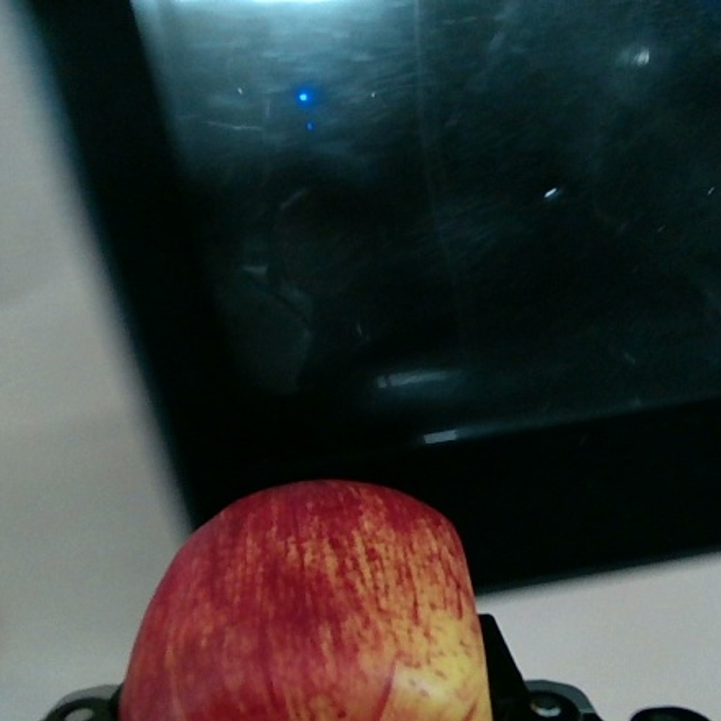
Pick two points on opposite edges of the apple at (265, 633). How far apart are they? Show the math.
Physical span ≈ 6.0 cm
Edge pixels: (138, 633), (480, 633)
Apparent span = 480 - 138 = 342 px
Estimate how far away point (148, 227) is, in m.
0.216
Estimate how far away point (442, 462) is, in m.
0.314
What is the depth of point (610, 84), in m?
0.252
